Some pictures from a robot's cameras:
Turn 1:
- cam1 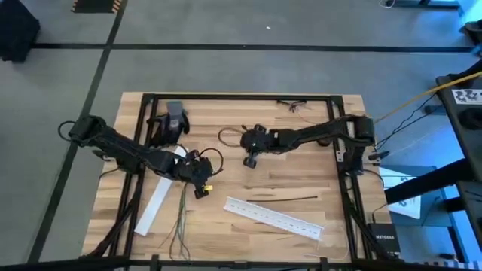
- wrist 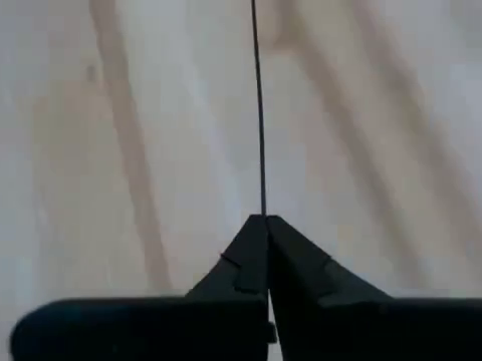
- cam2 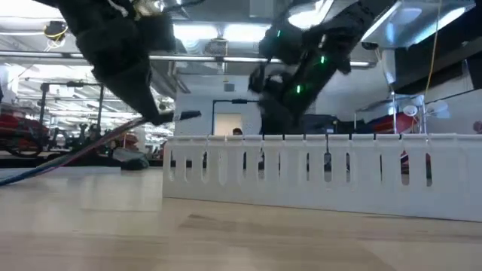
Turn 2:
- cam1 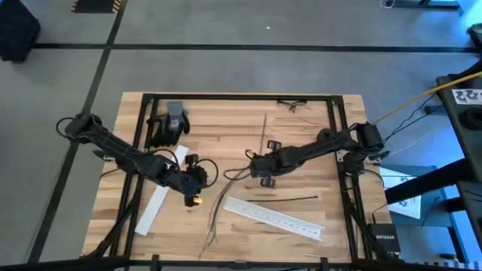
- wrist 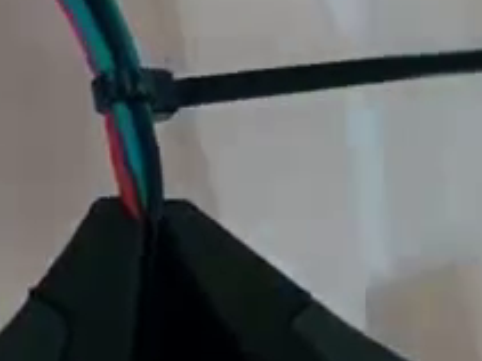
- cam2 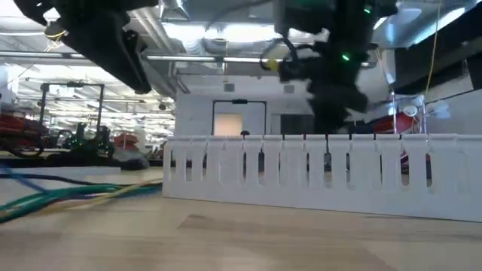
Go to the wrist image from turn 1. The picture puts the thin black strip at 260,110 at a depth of 17.9 centimeters.
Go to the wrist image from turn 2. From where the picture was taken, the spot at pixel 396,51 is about 18.9 centimeters away.
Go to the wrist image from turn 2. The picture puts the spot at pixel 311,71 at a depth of 17.7 centimeters.
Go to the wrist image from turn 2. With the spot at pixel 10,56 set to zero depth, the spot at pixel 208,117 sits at 2.5 centimeters.
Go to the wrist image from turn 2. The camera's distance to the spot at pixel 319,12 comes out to 17.6 centimeters.
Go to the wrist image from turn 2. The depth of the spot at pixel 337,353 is 6.9 centimeters.
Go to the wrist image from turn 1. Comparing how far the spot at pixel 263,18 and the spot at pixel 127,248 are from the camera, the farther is the spot at pixel 263,18.
